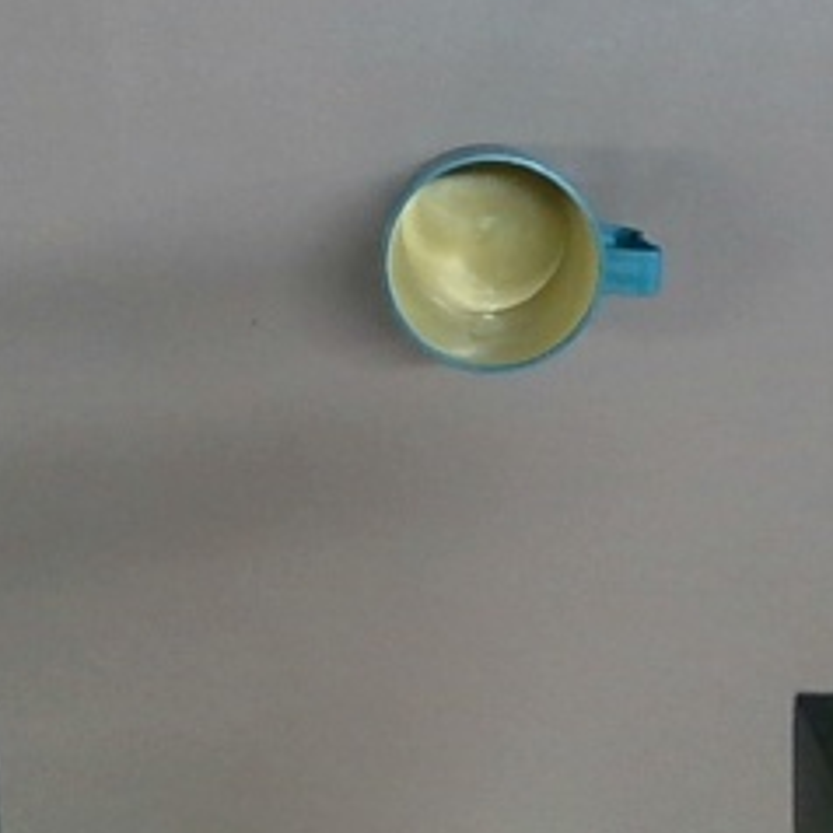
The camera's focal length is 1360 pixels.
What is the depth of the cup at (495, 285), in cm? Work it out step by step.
Real size ≈ 9.2 cm
Opposite edges: (440, 358), (572, 186)
Size in pixels = sqrt((572 - 440)^2 + (358 - 186)^2) = 217 px
Distance = focal length * real size / size in pixels = 1360 * 9.2 / 217 = 57.7 cm
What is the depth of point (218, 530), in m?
0.610
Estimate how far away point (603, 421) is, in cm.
60.9
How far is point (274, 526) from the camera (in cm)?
61.0
